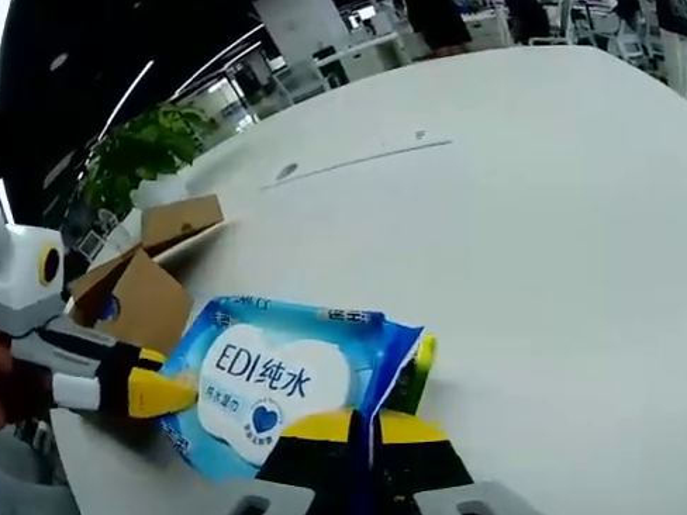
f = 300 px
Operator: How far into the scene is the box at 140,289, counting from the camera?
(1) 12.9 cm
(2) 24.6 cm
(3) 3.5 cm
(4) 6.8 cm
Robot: 2
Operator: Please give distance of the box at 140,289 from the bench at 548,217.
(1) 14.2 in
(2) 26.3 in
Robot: 1
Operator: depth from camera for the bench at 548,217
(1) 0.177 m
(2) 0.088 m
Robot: 1
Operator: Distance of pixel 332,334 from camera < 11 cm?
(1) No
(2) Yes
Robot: 1
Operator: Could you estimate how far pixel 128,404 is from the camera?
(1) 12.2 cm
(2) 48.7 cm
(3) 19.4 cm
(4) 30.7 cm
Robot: 1
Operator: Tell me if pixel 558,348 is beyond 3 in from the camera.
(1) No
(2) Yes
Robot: 2
